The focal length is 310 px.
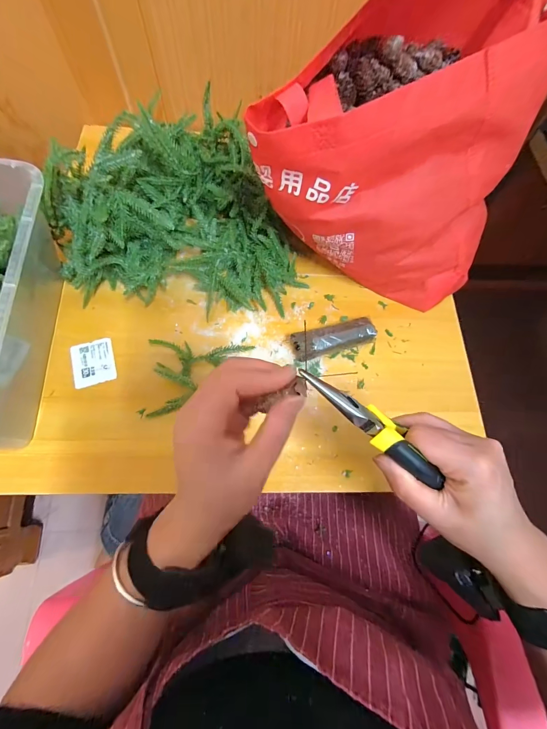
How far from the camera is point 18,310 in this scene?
1.233 ft

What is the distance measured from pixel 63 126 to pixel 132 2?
412mm

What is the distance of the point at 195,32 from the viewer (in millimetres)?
448

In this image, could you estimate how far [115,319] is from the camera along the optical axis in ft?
1.388

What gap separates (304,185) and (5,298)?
292 mm

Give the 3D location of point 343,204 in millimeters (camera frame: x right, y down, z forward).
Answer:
(75, -171, 334)

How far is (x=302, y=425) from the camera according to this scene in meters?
0.383

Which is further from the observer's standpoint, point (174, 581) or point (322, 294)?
point (322, 294)

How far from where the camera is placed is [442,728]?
177mm

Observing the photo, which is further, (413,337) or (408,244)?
(413,337)

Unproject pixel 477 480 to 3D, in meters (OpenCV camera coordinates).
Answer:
(0.127, 0.072, 0.194)

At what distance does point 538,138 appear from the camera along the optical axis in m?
0.578

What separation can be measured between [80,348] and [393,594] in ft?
1.586

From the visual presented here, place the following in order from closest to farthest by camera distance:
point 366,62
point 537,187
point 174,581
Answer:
point 174,581
point 366,62
point 537,187

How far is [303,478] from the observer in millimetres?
362

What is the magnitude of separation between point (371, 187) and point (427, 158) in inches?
2.44

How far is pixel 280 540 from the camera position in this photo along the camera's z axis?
41.4 centimetres

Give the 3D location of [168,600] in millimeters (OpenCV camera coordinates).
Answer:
(-73, 165, 219)

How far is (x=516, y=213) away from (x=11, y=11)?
1041mm

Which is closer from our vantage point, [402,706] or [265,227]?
[402,706]

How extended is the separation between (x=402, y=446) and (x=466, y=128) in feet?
1.060

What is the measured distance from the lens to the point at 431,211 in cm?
36.4

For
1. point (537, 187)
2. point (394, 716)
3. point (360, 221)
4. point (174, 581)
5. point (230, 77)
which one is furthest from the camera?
point (537, 187)
